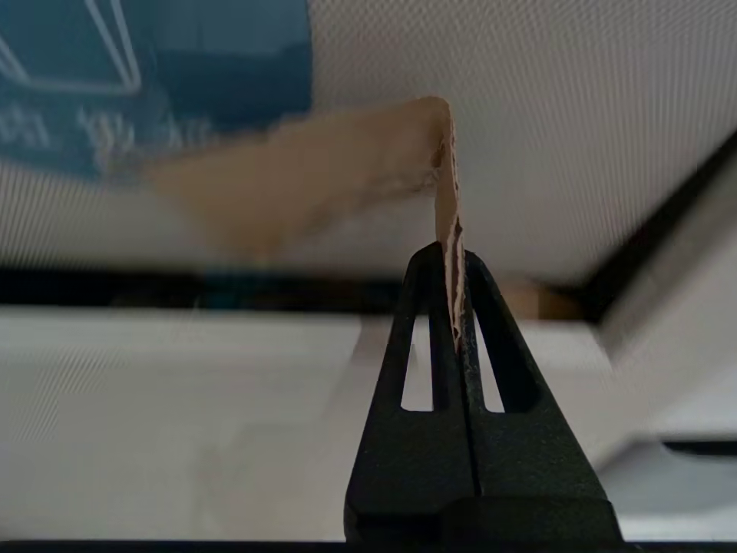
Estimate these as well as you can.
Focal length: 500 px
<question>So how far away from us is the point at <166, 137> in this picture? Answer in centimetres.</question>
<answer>11.9</answer>
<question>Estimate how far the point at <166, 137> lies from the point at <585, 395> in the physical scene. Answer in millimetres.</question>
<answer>193</answer>
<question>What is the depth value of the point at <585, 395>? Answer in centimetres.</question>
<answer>21.7</answer>
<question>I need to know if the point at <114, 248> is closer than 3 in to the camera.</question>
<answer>no</answer>
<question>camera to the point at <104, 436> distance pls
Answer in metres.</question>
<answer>0.223</answer>
